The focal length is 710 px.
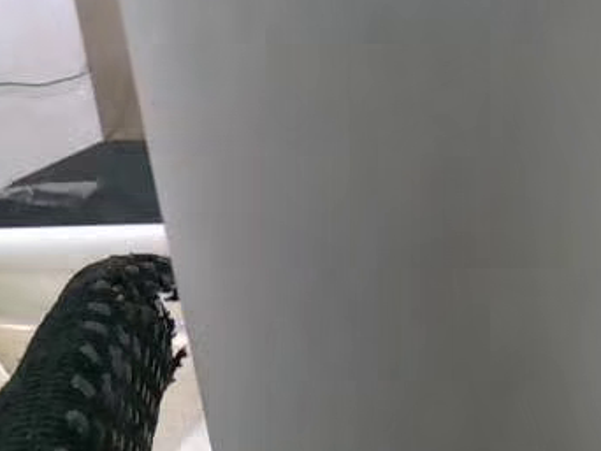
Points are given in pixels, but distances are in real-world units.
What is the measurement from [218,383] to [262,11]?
0.100ft

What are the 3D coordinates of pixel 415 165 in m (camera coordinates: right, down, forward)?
(0.007, -0.004, 0.046)

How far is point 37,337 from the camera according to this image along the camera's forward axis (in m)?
0.075

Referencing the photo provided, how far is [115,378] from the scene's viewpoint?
2.72 inches

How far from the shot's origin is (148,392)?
0.075m

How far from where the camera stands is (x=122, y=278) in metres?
0.083

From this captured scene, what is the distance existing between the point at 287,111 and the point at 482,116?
0.48 inches

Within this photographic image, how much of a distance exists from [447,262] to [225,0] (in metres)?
0.022

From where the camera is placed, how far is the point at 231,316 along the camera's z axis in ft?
0.181

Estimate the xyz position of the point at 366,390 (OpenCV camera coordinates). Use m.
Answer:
(0.005, 0.012, 0.052)

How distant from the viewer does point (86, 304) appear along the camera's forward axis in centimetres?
7.6

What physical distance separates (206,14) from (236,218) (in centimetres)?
1.4

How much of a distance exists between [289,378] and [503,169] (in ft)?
0.071

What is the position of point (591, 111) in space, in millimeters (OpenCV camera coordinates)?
(18, -7, 46)

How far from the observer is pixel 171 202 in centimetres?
5.5

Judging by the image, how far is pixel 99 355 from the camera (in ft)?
0.228

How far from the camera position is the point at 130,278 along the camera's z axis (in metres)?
0.084
